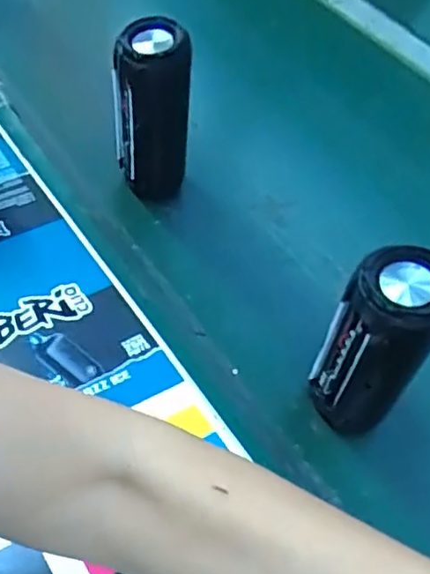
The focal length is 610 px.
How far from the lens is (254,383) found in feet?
1.579

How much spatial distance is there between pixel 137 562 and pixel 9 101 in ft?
1.742

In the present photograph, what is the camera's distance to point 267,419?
0.462m

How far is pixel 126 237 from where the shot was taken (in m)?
0.568

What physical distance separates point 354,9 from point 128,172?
18.57 inches

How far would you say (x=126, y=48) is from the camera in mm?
519

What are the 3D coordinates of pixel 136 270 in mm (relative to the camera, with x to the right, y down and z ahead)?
(-71, -13, 540)

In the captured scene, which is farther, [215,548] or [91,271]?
[91,271]

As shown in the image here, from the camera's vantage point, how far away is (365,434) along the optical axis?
0.464 m

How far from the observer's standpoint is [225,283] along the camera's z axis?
54.5 cm

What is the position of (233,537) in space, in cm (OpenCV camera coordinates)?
(0.8, 10.9, 25.1)

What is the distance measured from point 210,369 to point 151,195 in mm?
202

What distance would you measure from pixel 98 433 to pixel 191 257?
0.311m

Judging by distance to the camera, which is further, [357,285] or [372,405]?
[372,405]

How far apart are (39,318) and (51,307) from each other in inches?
0.58

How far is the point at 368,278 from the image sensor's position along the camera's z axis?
0.378 m

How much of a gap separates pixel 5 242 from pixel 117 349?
151mm

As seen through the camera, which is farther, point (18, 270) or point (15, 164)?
point (15, 164)

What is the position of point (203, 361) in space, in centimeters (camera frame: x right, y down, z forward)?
(-0.9, 6.1, 48.3)

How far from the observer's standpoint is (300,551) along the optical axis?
0.250 meters

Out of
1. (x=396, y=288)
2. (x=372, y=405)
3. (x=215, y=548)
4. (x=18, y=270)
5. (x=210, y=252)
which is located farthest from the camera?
(x=210, y=252)

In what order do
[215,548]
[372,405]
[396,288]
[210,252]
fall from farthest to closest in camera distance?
[210,252], [372,405], [396,288], [215,548]

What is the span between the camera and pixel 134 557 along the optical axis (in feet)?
0.873
